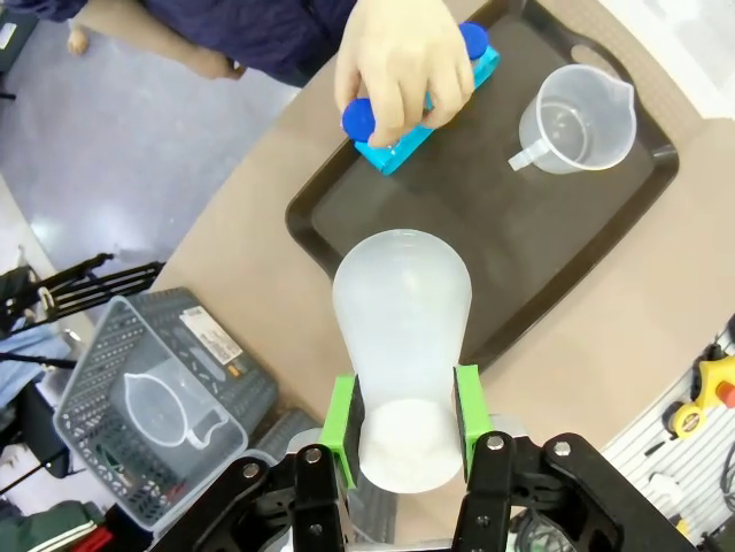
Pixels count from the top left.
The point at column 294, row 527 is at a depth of eight centimetres.
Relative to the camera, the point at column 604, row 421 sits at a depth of forty-seven centimetres.
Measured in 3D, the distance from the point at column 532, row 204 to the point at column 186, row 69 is one hundred fifty-three centimetres.
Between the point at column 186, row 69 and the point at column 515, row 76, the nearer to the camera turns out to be the point at column 515, row 76.
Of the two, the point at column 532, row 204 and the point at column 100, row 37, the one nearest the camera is the point at column 532, row 204.
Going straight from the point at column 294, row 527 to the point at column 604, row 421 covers fifty-two centimetres.
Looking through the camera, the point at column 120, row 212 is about one hundred fifty-seven centimetres away.
